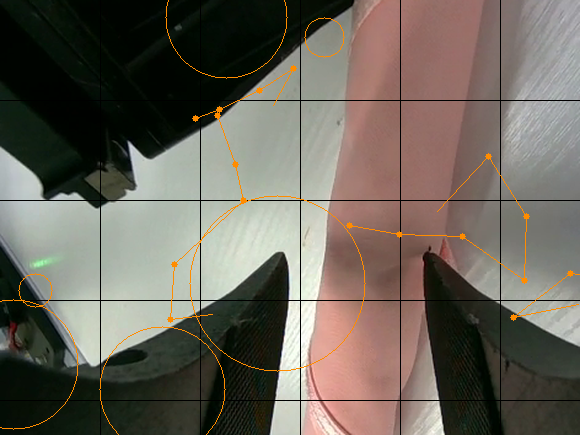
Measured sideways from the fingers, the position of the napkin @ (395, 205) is 0.5 in to the right.
